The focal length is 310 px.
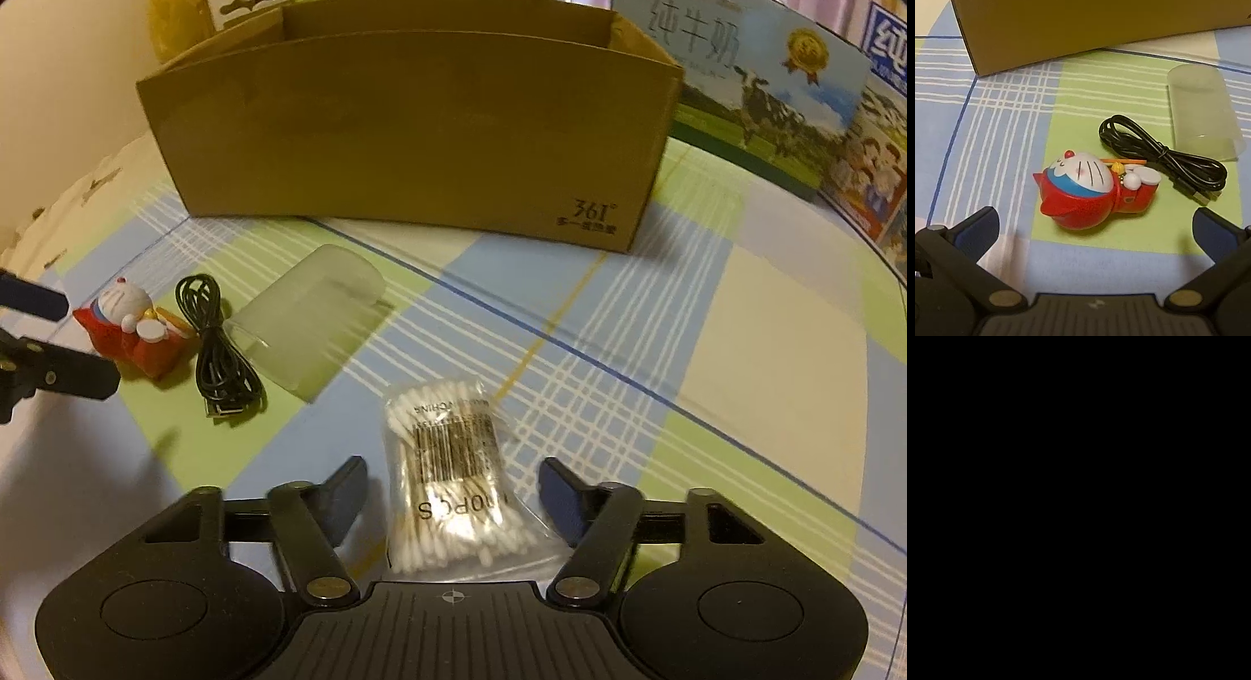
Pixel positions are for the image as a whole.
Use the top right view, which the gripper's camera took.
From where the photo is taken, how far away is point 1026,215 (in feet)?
0.638

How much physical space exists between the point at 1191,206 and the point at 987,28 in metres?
0.187

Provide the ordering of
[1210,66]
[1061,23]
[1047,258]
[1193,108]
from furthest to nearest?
[1210,66]
[1193,108]
[1061,23]
[1047,258]

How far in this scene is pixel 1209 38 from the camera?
0.268 metres

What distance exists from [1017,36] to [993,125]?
0.224 ft

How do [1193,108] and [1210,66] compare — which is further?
[1210,66]

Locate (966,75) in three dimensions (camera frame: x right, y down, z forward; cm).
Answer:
(-9.9, -7.6, 23.8)

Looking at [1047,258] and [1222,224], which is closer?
[1222,224]

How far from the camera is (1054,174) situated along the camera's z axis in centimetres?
16.3

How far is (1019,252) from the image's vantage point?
0.184 meters

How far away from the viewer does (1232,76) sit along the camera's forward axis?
0.249m

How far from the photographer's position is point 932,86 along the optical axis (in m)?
0.233

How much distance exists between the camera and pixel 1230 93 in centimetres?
24.1

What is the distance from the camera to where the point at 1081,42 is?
0.769 feet

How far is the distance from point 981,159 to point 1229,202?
178 millimetres

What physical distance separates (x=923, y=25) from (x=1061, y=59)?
0.515 feet

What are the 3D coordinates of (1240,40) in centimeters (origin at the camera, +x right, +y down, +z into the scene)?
(16.3, -12.9, 27.0)

